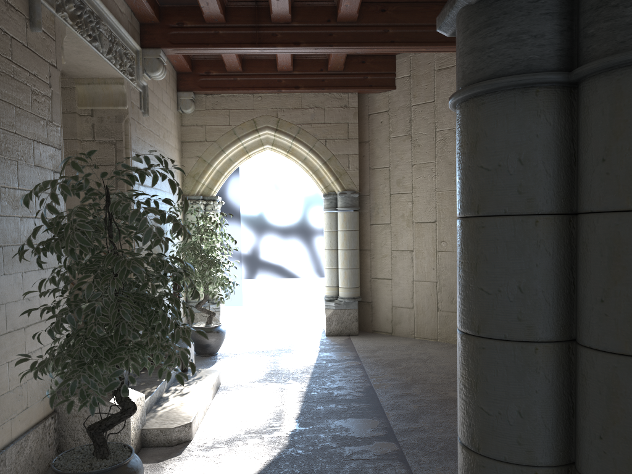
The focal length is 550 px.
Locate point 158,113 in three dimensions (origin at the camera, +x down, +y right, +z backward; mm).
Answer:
(-1492, -1577, -5468)

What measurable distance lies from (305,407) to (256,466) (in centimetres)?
103

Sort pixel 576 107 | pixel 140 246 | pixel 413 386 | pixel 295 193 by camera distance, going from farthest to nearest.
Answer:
pixel 295 193 > pixel 140 246 > pixel 413 386 > pixel 576 107

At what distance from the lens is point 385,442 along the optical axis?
129 inches

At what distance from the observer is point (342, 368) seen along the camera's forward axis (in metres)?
5.10

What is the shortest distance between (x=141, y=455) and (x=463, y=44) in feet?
9.52

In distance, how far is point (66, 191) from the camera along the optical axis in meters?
2.07

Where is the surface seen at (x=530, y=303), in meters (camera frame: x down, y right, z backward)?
(0.08, 0.39, -0.99)

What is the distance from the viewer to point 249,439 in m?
3.37

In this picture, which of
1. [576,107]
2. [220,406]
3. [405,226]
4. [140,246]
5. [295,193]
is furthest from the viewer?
[295,193]

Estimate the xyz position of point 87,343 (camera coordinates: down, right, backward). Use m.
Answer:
(0.31, -0.87, -2.09)

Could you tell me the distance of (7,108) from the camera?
2.60m

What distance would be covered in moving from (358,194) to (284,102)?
4.61 feet

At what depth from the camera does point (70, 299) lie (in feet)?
7.46

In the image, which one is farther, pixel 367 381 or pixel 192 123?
pixel 192 123

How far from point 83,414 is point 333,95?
477 cm

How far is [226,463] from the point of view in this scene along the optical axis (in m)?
3.02

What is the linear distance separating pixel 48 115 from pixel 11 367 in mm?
1390

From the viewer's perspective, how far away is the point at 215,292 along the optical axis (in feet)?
17.9

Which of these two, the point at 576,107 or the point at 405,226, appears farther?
the point at 405,226

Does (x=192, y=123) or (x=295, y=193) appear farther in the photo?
(x=295, y=193)

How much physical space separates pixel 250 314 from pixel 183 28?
4.75 m

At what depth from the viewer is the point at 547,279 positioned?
0.99 meters
